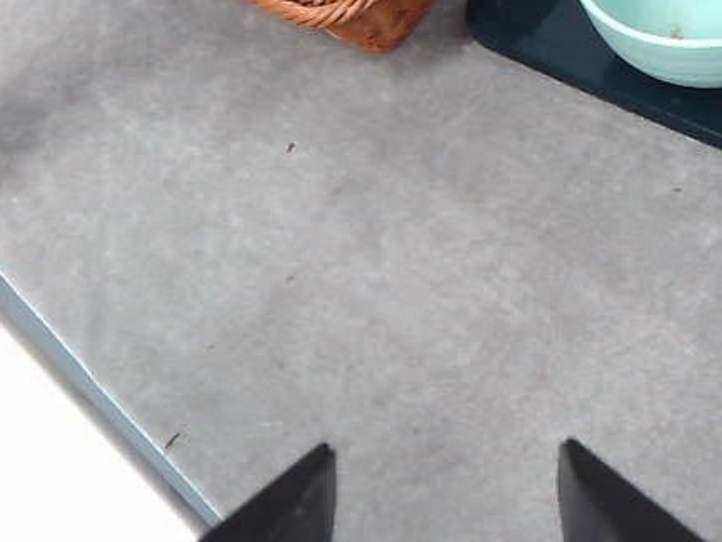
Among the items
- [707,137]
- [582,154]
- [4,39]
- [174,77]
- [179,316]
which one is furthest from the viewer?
[4,39]

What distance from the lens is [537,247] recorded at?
1.049ft

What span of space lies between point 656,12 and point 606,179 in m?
0.084

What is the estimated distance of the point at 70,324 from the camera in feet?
1.353

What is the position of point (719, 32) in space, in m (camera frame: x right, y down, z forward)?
(0.159, -0.107, 0.324)

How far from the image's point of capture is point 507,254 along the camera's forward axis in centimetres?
32.4

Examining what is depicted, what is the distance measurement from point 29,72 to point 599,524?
52.3 cm

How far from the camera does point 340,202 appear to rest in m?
0.374

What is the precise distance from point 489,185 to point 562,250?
50 millimetres

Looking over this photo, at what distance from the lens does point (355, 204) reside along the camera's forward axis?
37.0 cm

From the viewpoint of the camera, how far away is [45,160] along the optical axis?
0.479 m

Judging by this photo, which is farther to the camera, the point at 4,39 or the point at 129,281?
the point at 4,39

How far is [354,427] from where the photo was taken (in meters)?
0.320

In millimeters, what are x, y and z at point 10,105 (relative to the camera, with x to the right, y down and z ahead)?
(-224, -106, 517)

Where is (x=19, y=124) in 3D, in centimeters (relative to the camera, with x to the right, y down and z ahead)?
(-21.3, -9.2, 50.5)

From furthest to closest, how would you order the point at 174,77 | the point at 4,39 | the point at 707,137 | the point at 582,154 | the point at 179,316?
the point at 4,39 → the point at 174,77 → the point at 179,316 → the point at 582,154 → the point at 707,137

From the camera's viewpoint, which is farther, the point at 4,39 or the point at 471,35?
the point at 4,39

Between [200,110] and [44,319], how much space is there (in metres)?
0.141

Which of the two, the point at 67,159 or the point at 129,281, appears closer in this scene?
the point at 129,281

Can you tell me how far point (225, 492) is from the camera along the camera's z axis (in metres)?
0.332

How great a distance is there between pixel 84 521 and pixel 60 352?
0.312ft

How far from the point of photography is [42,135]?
49.0 cm

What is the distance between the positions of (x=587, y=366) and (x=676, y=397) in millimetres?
35
